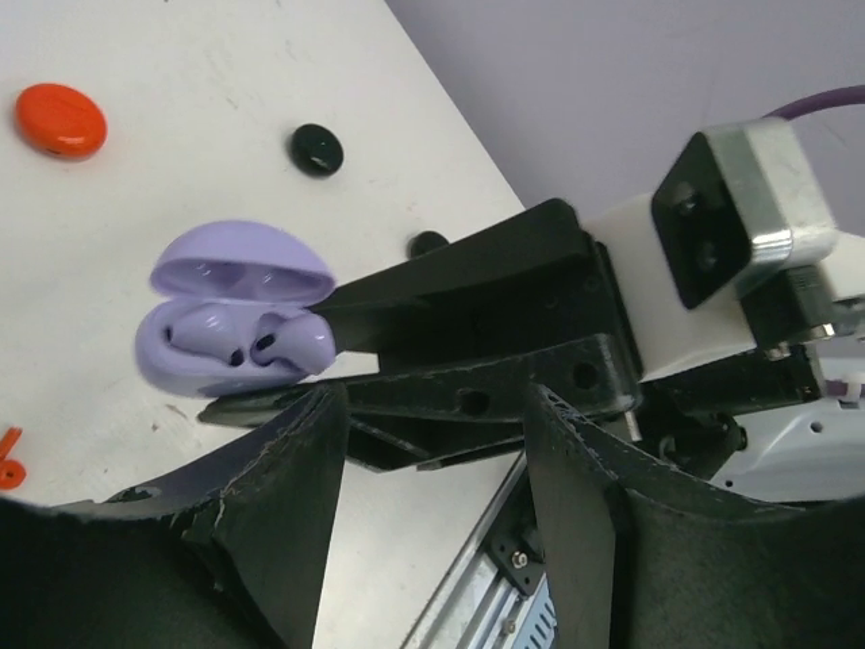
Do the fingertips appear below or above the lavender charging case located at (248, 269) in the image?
In the image, the fingertips are below the lavender charging case located at (248, 269).

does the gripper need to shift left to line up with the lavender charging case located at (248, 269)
yes

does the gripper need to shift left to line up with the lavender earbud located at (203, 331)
yes

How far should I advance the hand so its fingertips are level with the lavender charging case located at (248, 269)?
Estimated 1.3 centimeters.

